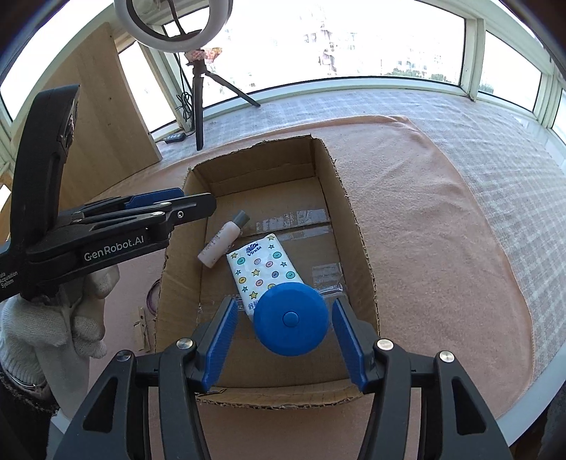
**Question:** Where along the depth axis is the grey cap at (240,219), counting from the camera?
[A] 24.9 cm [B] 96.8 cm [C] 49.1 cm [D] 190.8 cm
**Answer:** [A]

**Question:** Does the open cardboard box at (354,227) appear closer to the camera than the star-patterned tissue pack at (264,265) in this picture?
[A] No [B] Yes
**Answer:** [B]

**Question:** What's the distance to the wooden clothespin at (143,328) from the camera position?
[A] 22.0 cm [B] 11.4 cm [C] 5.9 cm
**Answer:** [A]

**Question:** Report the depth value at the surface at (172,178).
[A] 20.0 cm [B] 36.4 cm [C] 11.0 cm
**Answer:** [B]

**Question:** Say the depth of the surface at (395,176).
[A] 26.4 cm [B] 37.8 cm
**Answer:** [A]

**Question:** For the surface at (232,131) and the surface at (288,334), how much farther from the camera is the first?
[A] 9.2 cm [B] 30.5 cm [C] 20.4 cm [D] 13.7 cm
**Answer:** [B]

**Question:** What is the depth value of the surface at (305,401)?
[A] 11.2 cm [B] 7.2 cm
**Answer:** [A]

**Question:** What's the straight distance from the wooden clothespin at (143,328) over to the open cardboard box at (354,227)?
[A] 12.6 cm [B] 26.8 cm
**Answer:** [B]

